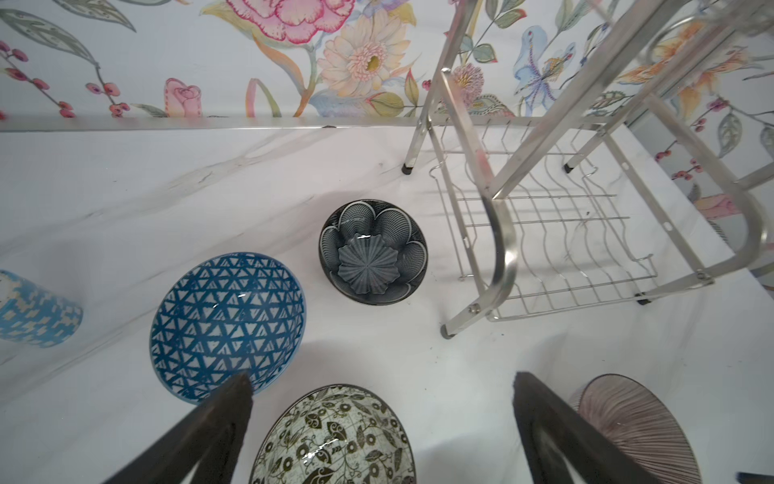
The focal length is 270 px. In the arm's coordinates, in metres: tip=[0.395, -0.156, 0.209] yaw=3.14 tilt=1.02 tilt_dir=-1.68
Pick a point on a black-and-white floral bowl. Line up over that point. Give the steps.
Black-and-white floral bowl: at (335, 440)
Spot straight below the gripper: (346, 403)
Gap right in the image ≈ -0.006 m
Gap up in the image ≈ -0.026 m
Image right, in the arm's axes = (cos(yaw), sin(yaw)) = (cos(3.14), sin(3.14)) = (-1.000, 0.002)
Image up, in the arm's axes = (-sin(yaw), cos(yaw)) = (-0.002, -1.000)
Move = gap right × image right + gap up × image up = -0.006 × (-1.000, 0.002) + (-0.026) × (-0.002, -1.000) = (0.006, 0.026) m
Goal = tip + move = (0.395, -0.156) + (0.006, 0.026) = (0.401, -0.130) m
Distance to move = √(0.006² + 0.026²) = 0.027 m
Lined up already (within 0.02 m)? 0.027 ≥ 0.02, so no
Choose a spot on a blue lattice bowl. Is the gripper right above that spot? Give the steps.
Blue lattice bowl: at (228, 323)
Spot straight below the gripper: (346, 403)
Gap right in the image ≈ -0.117 m
Gap up in the image ≈ 0.065 m
Image right, in the arm's axes = (cos(yaw), sin(yaw)) = (cos(3.14), sin(3.14)) = (-1.000, 0.002)
Image up, in the arm's axes = (-sin(yaw), cos(yaw)) = (-0.002, -1.000)
Move = gap right × image right + gap up × image up = -0.117 × (-1.000, 0.002) + 0.065 × (-0.002, -1.000) = (0.117, -0.065) m
Goal = tip + move = (0.395, -0.156) + (0.117, -0.065) = (0.512, -0.221) m
Distance to move = √(0.117² + (-0.065)²) = 0.134 m
Lined up (within 0.02 m)? 0.134 ≥ 0.02, so no
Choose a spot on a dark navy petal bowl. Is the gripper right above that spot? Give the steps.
Dark navy petal bowl: at (373, 251)
Spot straight below the gripper: (346, 403)
Gap right in the image ≈ 0.026 m
Gap up in the image ≈ 0.149 m
Image right, in the arm's axes = (cos(yaw), sin(yaw)) = (cos(3.14), sin(3.14)) = (-1.000, 0.002)
Image up, in the arm's axes = (-sin(yaw), cos(yaw)) = (-0.002, -1.000)
Move = gap right × image right + gap up × image up = 0.026 × (-1.000, 0.002) + 0.149 × (-0.002, -1.000) = (-0.026, -0.149) m
Goal = tip + move = (0.395, -0.156) + (-0.026, -0.149) = (0.369, -0.305) m
Distance to move = √((-0.026)² + (-0.149)²) = 0.151 m
Lined up (within 0.02 m)? 0.151 ≥ 0.02, so no
